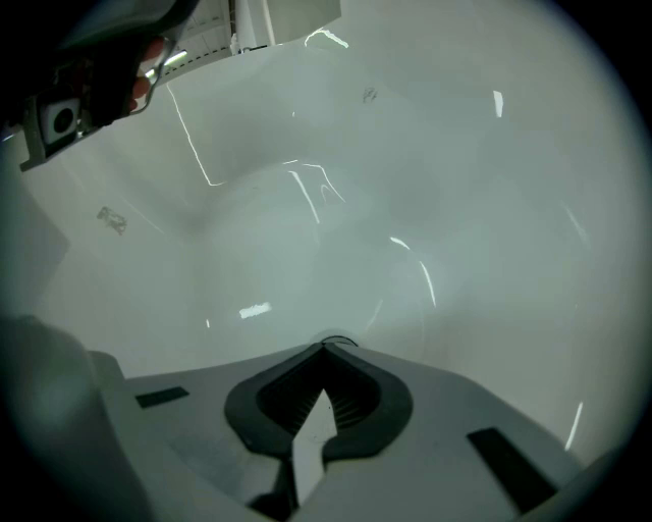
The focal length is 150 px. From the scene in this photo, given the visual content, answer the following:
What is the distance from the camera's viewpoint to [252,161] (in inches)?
17.57

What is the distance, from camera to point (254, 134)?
1.366ft

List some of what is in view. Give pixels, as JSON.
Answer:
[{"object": "stopper", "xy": [337, 340]}]

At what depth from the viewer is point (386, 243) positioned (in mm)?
251

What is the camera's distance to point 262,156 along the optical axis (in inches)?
17.47

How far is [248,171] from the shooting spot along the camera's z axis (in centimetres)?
44.3

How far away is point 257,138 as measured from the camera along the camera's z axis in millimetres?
424

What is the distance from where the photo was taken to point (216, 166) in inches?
16.08
